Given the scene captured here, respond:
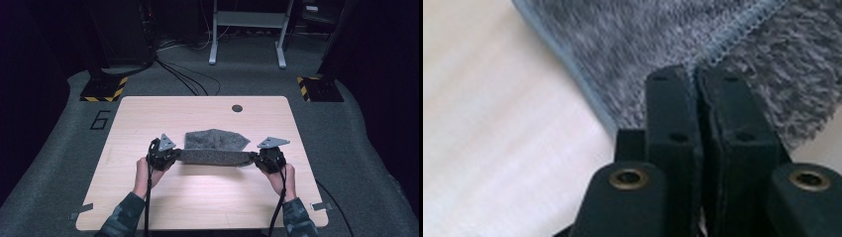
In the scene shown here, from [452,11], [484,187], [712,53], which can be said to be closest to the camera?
[712,53]

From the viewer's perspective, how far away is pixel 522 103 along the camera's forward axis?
0.218 meters

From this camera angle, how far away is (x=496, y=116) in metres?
0.216

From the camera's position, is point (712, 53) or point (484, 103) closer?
point (712, 53)

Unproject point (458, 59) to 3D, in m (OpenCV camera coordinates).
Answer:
(-0.086, -0.029, 0.234)

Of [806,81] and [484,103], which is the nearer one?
[806,81]

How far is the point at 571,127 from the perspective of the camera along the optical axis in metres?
0.209

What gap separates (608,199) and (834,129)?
0.483ft

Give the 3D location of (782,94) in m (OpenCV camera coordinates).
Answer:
(0.050, -0.008, 0.156)

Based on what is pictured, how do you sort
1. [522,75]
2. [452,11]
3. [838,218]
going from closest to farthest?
1. [838,218]
2. [522,75]
3. [452,11]

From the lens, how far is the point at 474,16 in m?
0.246

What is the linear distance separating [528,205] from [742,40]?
0.109m

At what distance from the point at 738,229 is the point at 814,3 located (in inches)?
3.83

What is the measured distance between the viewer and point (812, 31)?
0.153m

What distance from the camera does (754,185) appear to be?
0.267 ft

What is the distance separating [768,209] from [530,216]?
5.30 inches

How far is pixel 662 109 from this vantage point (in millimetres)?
94

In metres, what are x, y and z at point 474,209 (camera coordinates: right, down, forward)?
(-0.064, 0.037, 0.197)

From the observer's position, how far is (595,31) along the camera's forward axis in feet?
0.720

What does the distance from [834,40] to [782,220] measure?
0.346ft

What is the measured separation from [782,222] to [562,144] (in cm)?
14.4

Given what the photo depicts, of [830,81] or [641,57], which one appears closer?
[830,81]

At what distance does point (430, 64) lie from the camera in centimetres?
23.5
